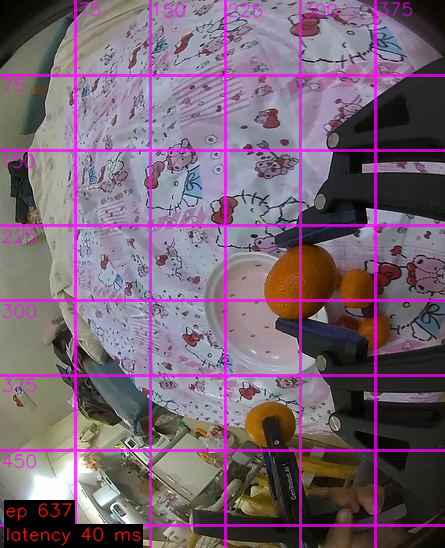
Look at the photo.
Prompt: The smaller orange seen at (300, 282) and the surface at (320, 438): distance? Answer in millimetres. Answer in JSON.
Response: {"answer_mm": 1536}

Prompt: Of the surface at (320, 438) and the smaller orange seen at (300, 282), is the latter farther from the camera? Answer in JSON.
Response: {"answer": false}

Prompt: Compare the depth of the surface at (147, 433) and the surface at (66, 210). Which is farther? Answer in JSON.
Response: {"answer": "surface at (66, 210)"}

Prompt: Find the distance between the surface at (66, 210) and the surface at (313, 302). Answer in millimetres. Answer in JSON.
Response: {"answer_mm": 918}

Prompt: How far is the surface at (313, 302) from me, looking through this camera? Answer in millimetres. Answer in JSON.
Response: {"answer_mm": 96}

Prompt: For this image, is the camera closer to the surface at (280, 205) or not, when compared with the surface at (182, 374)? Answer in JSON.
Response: {"answer": true}

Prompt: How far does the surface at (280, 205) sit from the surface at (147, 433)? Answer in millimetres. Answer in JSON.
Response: {"answer_mm": 624}

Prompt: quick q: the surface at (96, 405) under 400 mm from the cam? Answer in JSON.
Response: {"answer": false}

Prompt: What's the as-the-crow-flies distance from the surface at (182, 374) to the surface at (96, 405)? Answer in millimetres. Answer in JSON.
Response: {"answer_mm": 597}

